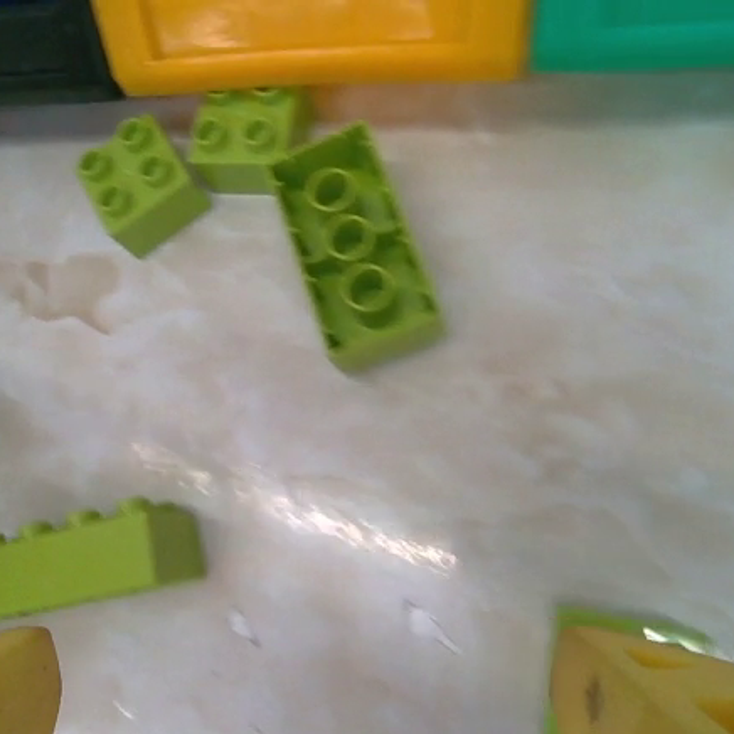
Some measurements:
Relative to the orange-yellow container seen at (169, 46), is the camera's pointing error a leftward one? no
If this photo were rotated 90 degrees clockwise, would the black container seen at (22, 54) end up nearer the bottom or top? top
